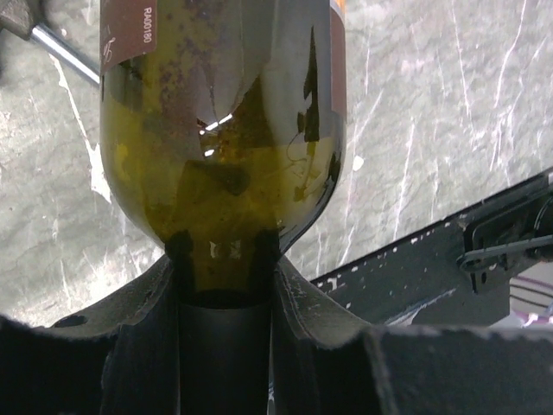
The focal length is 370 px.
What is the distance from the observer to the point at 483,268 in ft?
1.140

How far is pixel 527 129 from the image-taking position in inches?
14.18

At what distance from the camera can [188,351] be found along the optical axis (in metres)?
0.104

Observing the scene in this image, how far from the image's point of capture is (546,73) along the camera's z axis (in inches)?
14.12

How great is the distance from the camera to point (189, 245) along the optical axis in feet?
0.319

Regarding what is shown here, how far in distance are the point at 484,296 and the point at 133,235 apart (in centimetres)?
32.7

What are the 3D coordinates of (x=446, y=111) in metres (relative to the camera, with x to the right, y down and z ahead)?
(0.136, -0.078, 0.311)

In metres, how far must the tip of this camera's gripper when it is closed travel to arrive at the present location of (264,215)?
0.056

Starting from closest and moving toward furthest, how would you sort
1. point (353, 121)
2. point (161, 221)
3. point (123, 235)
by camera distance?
point (161, 221)
point (123, 235)
point (353, 121)

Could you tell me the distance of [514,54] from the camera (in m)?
0.335

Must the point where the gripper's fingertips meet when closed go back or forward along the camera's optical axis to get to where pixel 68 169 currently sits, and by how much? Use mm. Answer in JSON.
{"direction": "forward", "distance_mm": 47}

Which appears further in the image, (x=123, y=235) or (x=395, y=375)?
(x=123, y=235)

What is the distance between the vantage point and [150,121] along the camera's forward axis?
0.278ft

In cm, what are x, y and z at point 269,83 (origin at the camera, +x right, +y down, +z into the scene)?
(-0.2, -2.8, 8.4)

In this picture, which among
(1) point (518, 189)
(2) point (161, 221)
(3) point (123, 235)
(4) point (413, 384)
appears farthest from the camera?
(1) point (518, 189)

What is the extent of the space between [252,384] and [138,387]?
4.8 cm

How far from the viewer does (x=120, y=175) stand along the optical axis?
0.092m

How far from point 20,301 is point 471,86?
0.360 metres

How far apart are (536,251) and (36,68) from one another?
1.393 ft

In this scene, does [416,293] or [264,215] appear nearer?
[264,215]

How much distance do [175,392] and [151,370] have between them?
0.113 feet

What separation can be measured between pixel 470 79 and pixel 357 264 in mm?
178

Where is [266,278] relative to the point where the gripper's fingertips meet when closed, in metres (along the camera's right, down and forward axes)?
(0.015, 0.003, -0.035)

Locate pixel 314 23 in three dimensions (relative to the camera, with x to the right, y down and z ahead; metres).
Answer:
(0.009, -0.044, 0.090)

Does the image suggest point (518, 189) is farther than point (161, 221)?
Yes

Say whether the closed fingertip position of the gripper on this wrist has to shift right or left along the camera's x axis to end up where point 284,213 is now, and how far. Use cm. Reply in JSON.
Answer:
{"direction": "right", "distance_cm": 2.0}

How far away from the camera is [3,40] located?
0.565ft
